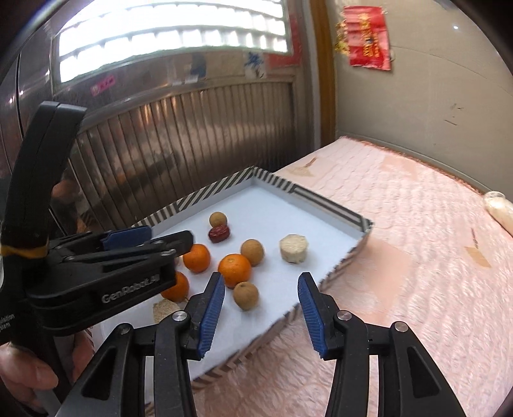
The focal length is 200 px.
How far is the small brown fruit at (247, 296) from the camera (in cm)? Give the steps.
Physical span: about 2.5 cm
Opposite edges: (236, 285), (256, 305)
Span in pixels = sqrt((256 - 236)^2 + (305 - 285)^2) = 28 px
Distance = focal length * physical span / span in pixels = 200 * 2.5 / 28 = 17.9 cm
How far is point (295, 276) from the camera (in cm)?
19.8
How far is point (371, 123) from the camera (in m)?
0.58
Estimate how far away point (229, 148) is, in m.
0.46
